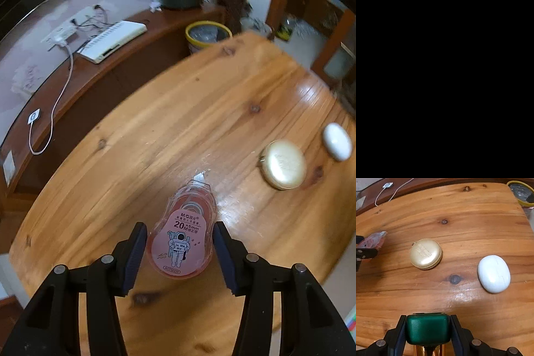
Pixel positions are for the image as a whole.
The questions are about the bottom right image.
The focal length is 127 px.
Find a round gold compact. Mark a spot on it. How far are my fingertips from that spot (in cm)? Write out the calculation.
Where the fingertips would meet: at (430, 320), depth ≈ 12.9 cm
Round gold compact: at (425, 254), depth ≈ 19.1 cm
Forward = object depth - fingertip depth = 19.1 - 12.9 = 6.2 cm
Right of the fingertips ≈ -0.6 cm
Down from the fingertips ≈ -8.5 cm
Straight-line distance = sqrt(forward^2 + right^2 + down^2) = sqrt(6.2^2 + (-0.6)^2 + (-8.5)^2) = 10.5 cm
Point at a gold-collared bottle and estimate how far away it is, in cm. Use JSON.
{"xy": [427, 330], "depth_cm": 9.4}
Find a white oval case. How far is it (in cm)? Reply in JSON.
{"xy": [493, 273], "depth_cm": 15.2}
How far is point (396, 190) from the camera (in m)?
0.704
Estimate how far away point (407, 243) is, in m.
0.225
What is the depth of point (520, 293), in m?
0.155
